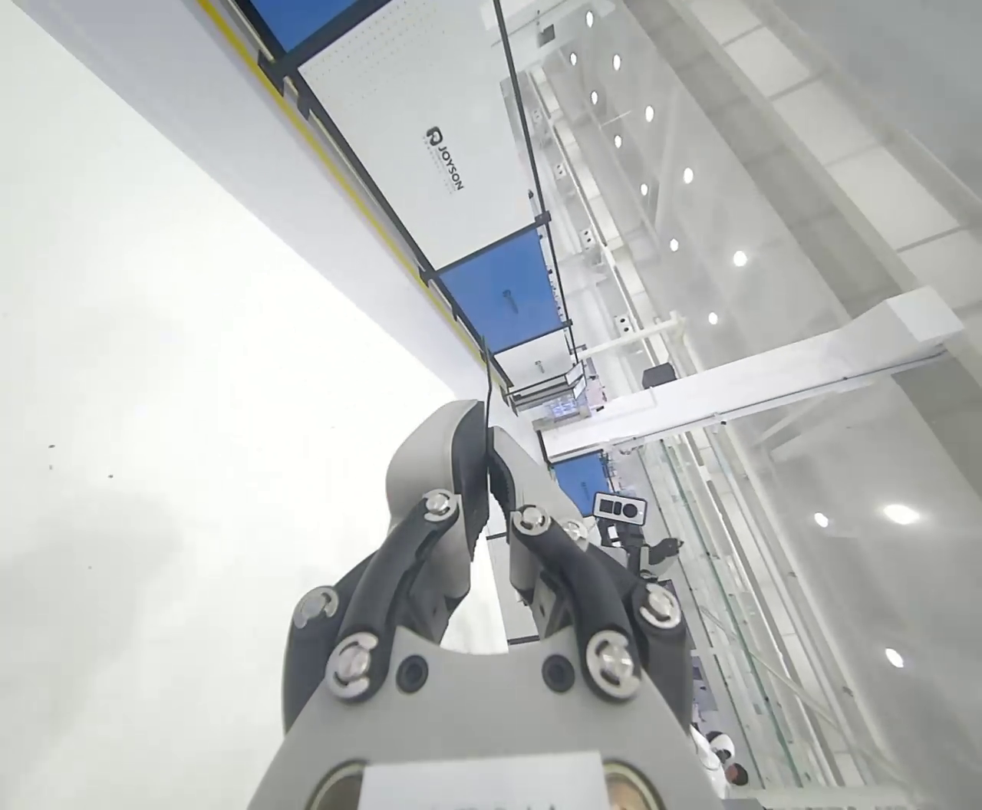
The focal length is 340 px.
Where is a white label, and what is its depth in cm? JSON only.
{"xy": [543, 780], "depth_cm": 5.2}
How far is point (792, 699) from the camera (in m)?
4.485
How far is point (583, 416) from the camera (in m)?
4.281
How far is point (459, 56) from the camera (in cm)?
158.6
